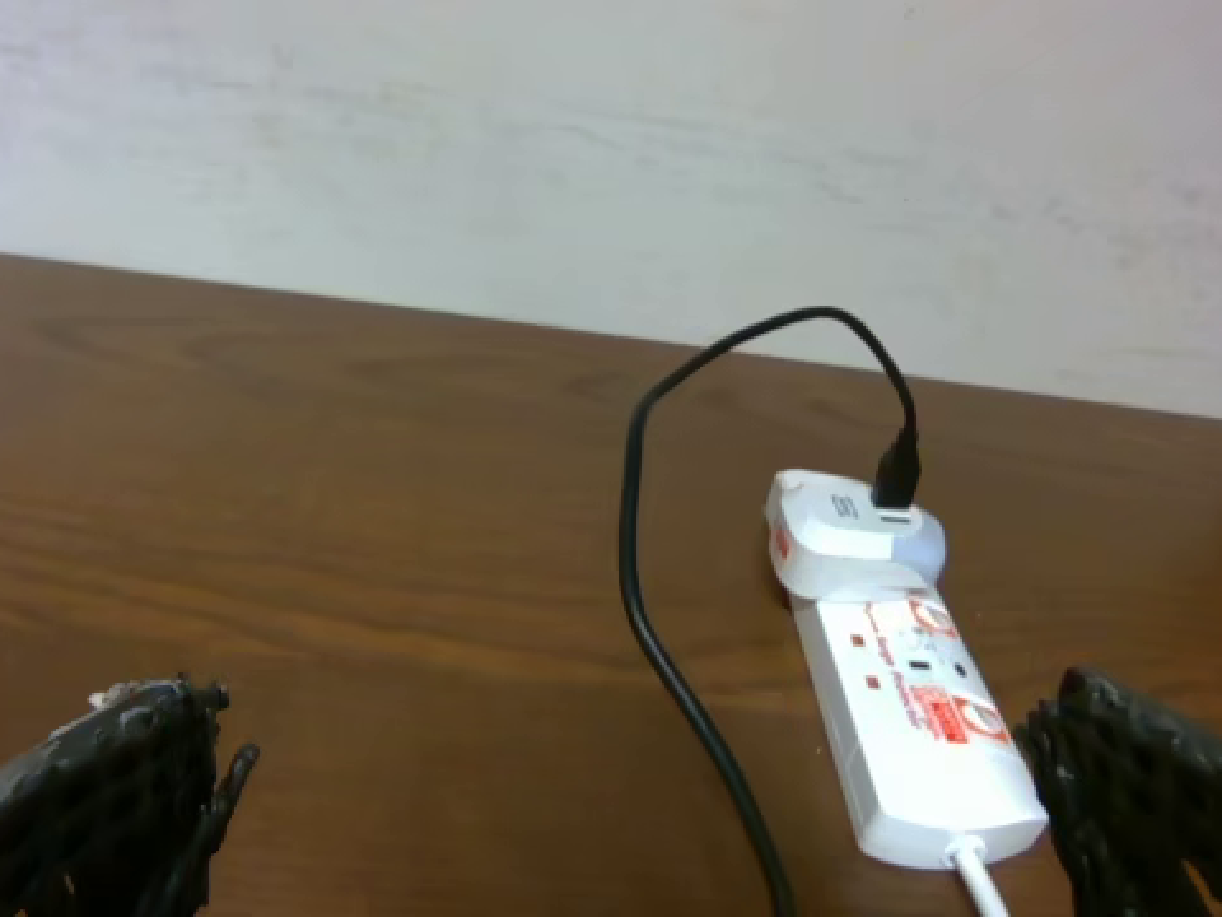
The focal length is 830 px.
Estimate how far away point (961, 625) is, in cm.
38.2
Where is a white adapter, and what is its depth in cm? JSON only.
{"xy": [943, 803], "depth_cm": 26.2}
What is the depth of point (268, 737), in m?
0.279
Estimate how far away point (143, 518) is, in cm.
37.0
